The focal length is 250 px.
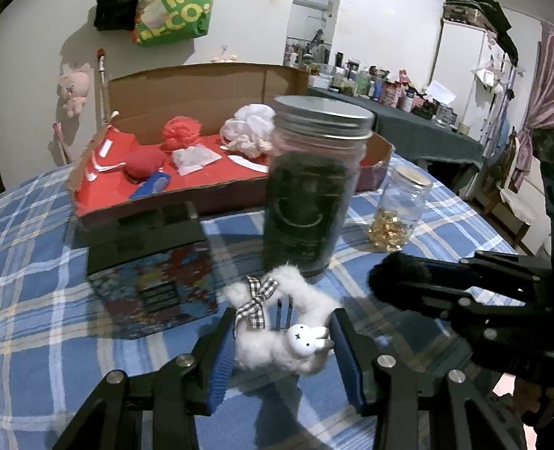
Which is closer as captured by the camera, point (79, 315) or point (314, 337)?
point (314, 337)

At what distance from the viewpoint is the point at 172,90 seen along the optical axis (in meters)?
0.351

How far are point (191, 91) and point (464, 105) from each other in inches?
76.61

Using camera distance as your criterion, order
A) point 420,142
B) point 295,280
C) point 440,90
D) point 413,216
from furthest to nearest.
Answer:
point 440,90
point 420,142
point 413,216
point 295,280

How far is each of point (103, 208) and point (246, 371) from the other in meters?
0.171

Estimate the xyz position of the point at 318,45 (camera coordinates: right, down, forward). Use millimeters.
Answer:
(650, -3079, 3344)

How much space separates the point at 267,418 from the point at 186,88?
454 mm

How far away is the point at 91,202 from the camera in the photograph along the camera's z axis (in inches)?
7.75

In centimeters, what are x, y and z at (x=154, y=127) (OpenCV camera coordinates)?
(-21.5, -17.8, 37.5)

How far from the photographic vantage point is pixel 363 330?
15.5cm

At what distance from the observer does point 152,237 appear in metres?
0.116

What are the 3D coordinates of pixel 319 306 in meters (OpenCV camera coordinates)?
(0.022, 0.041, 0.119)

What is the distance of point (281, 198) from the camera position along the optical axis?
147 mm

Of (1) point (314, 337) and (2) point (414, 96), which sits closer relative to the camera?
(1) point (314, 337)

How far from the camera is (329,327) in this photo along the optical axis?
112 mm

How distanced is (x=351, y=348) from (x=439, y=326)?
134mm

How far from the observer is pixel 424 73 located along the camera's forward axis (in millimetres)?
1488

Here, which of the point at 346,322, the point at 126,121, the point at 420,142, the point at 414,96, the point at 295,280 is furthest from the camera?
the point at 414,96

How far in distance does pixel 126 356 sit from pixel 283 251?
12.8cm

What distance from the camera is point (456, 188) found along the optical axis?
1489mm

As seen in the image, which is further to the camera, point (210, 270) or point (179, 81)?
point (179, 81)

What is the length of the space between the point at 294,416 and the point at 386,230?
0.585 feet

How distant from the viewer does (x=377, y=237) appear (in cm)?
22.9
